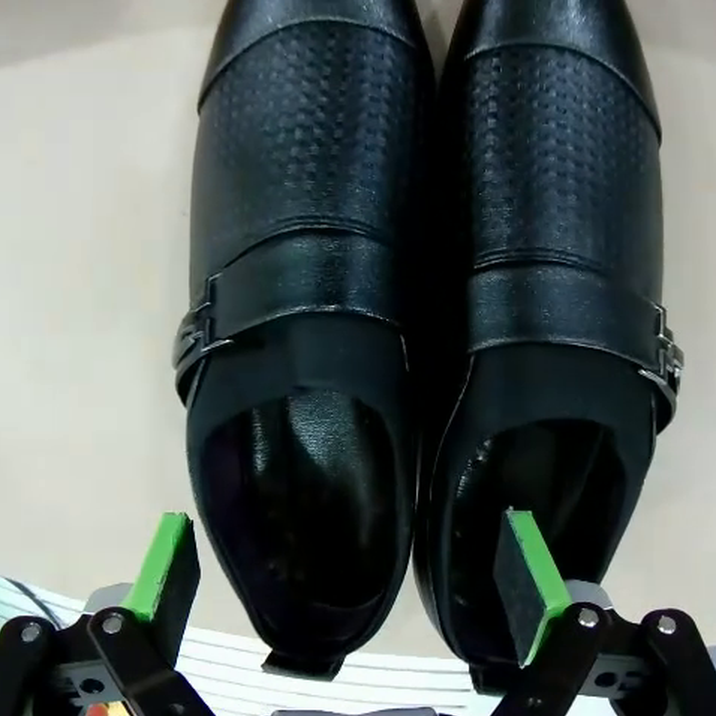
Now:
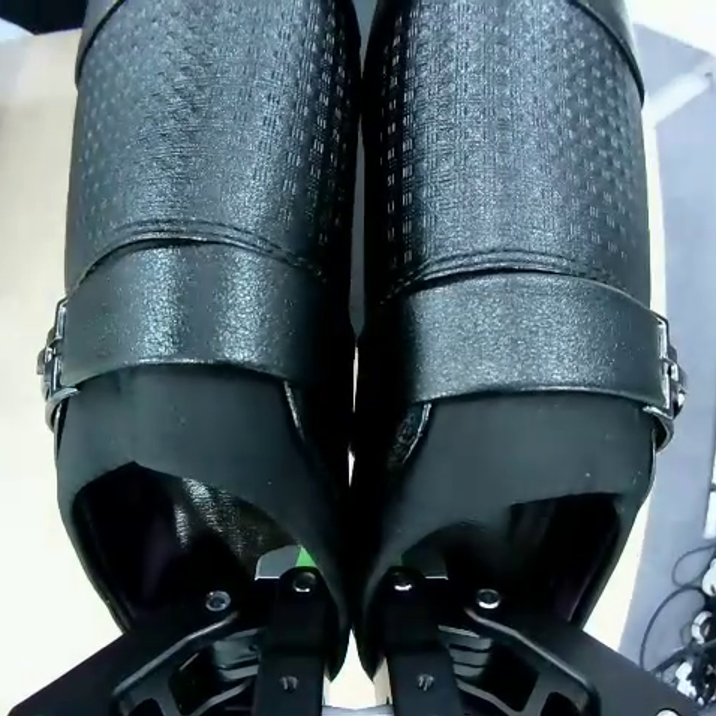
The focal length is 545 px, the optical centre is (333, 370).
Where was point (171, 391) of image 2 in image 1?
moved
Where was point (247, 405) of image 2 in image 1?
moved
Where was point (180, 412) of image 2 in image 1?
moved
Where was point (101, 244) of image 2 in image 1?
moved
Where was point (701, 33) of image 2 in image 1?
out of view
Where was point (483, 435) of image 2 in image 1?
moved
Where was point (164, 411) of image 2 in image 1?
moved
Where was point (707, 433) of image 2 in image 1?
out of view
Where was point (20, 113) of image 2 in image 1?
out of view
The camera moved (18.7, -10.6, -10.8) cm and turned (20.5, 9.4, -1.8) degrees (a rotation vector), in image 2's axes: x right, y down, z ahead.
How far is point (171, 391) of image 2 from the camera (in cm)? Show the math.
In image 1: it moved, so can't triangulate
Depth by eye ≈ 10.1 cm
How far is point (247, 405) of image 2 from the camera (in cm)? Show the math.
In image 1: it moved, so can't triangulate
Depth by eye ≈ 10.4 cm
